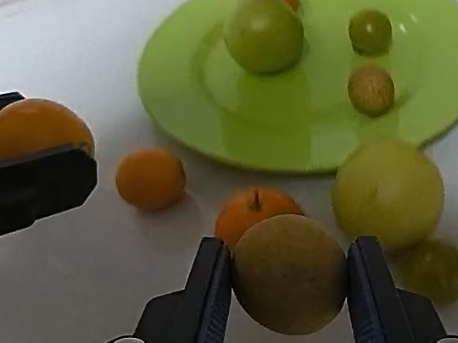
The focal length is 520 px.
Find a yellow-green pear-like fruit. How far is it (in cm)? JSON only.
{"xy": [389, 194], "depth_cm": 20.3}
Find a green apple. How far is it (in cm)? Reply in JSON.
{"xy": [265, 33], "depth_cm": 30.4}
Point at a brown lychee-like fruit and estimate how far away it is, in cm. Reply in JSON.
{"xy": [371, 90], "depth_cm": 28.0}
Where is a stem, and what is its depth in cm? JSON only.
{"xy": [257, 197], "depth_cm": 21.8}
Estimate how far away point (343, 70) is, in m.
0.327
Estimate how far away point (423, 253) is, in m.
0.202
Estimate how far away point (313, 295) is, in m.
0.109
